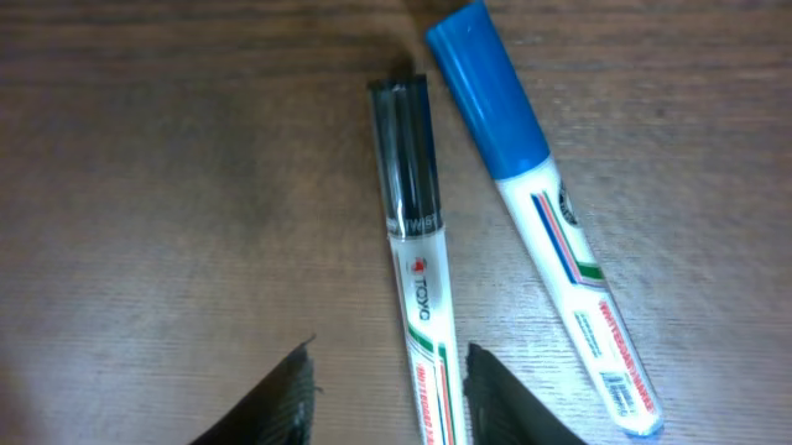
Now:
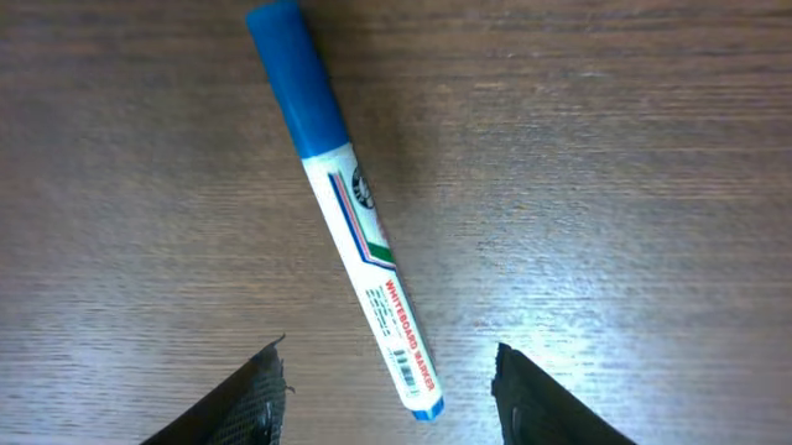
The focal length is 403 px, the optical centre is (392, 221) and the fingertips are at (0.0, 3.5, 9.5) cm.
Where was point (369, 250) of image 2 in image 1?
[579, 270]
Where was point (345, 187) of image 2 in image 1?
[550, 204]
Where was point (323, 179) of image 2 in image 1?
[526, 199]
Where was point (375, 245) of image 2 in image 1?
[584, 264]
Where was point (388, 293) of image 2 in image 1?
[601, 315]
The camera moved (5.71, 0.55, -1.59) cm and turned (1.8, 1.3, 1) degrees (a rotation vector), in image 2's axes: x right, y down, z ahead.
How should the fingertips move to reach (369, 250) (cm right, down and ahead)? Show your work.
Match in image 1: (579, 270)
Lens distortion: small
With the camera's turn undone = (579, 270) rotated by (-1.8, -1.3, -1) degrees = (570, 279)
Disparity in x = 570 − 369 = 201 px
Pixels from centre = 570 − 392 = 178 px
Depth = (focal length × move right − pixels from centre × move ahead) ÷ disparity = (403 × 5.71 − 178 × (-1.59)) ÷ 201 = (2301.13 − (-283.02)) ÷ 201 = 2584.15 ÷ 201 = 12.9 cm
Right of the camera = (x − centre x) × depth ÷ focal length = (369 − 392) × 12.9 ÷ 403 = -0.7 cm
Down from the camera = (y − centre y) × depth ÷ focal length = (250 − 221) × 12.9 ÷ 403 = 0.9 cm
Offset = (right, down, depth) − fingertips = (-0.7, 0.9, 12.9) − (0.0, 3.5, 9.5) = (-0.7, -2.6, 3.4) cm
Between the fingers? no
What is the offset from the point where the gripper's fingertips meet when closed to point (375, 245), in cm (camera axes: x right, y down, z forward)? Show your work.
Match in image 1: (584, 264)
Lens distortion: small
With the camera's turn undone = (584, 264) rotated by (-1.8, -1.3, -1) degrees = (574, 273)
Disparity in x = 574 − 375 = 199 px
Pixels from centre = 574 − 392 = 182 px
Depth = (focal length × move right − pixels from centre × move ahead) ÷ disparity = (403 × 5.71 − 182 × (-1.59)) ÷ 199 = (2301.13 − (-289.38)) ÷ 199 = 2590.51 ÷ 199 = 13.0 cm
Right of the camera = (x − centre x) × depth ÷ focal length = (375 − 392) × 13.0 ÷ 403 = -0.5 cm
Down from the camera = (y − centre y) × depth ÷ focal length = (245 − 221) × 13.0 ÷ 403 = 0.8 cm
Offset = (right, down, depth) − fingertips = (-0.5, 0.8, 13.0) − (0.0, 3.5, 9.5) = (-0.5, -2.7, 3.5) cm
Between the fingers? no
